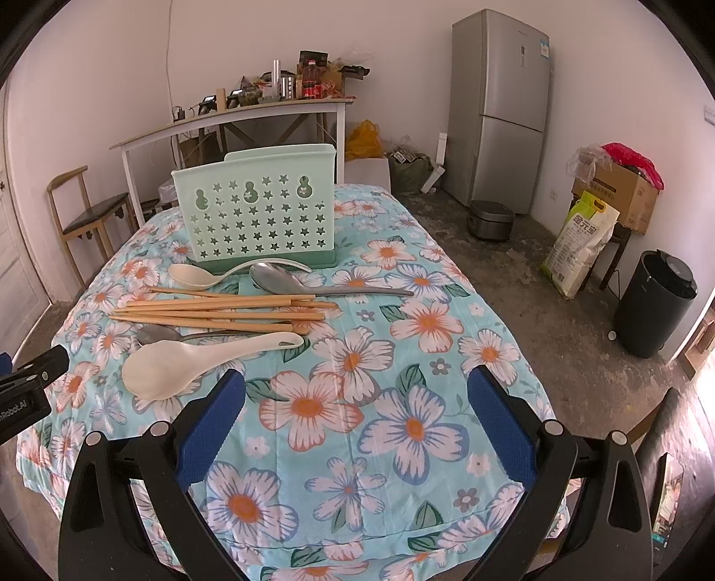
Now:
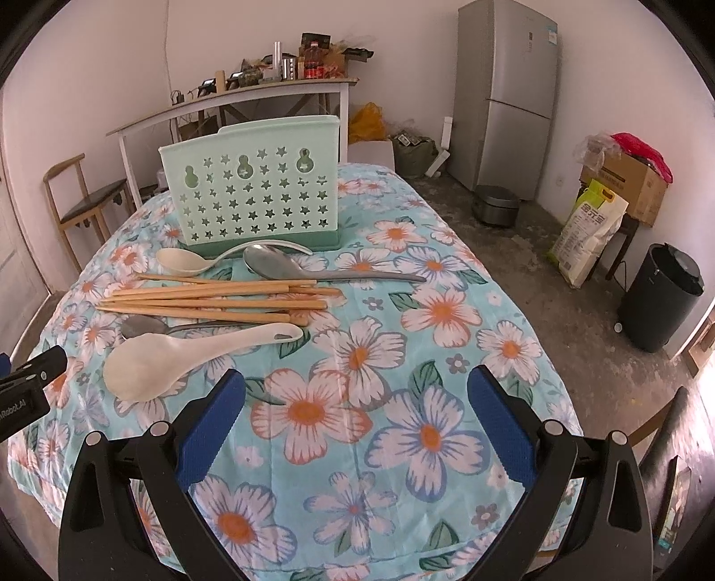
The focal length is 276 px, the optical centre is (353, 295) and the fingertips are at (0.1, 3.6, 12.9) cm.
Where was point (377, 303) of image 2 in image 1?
[369, 315]
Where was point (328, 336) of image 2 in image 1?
[326, 343]
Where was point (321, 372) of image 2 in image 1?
[320, 374]
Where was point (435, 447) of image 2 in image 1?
[419, 436]
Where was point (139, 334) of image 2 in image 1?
[155, 341]
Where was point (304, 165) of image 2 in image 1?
[303, 191]
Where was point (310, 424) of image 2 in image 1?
[310, 417]
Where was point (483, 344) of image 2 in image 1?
[464, 350]
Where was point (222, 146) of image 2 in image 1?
[230, 173]
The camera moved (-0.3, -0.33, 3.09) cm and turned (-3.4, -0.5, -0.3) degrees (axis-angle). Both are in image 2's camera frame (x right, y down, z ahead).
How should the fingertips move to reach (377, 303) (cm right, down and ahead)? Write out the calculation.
Same point in image 1: (369, 315)
Lens distortion: small
Without the rotation = (369, 315) rotated by (3.4, 0.5, 0.3) degrees = (371, 299)
Disparity in x = 371 − 377 = -6 px, too small to triangulate
Depth by eye ≈ 23.6 cm
Right of the camera = (x − centre x) × depth / focal length = (377 − 353) × 23.6 / 276 = 2.1 cm
Down from the camera = (y − centre y) × depth / focal length = (303 − 295) × 23.6 / 276 = 0.7 cm
From the fingertips = (right, down, depth) − fingertips = (2.1, 0.7, 23.6) − (0.1, 3.6, 12.9) = (2.0, -2.9, 10.7) cm
Between the fingers? no
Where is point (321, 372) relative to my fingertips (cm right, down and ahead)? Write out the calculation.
Same point in image 1: (320, 374)
Lens distortion: small
Without the rotation = (320, 374) rotated by (3.4, 0.5, 0.3) degrees = (323, 356)
Disparity in y = 356 − 372 = -16 px
Pixels from centre = 356 − 295 = 61 px
Depth = (focal length × move down − pixels from centre × move ahead) / disparity = (276 × (-0.33) − 61 × 3.09) / (-16) = (-91.08 − 188.49) / (-16) = -279.57 / (-16) = 17.5 cm
Right of the camera ≈ -2.1 cm
Down from the camera ≈ 5.0 cm
From the fingertips = (right, down, depth) − fingertips = (-2.1, 5.0, 17.5) − (0.1, 3.6, 12.9) = (-2.2, 1.4, 4.6) cm
Between the fingers? no
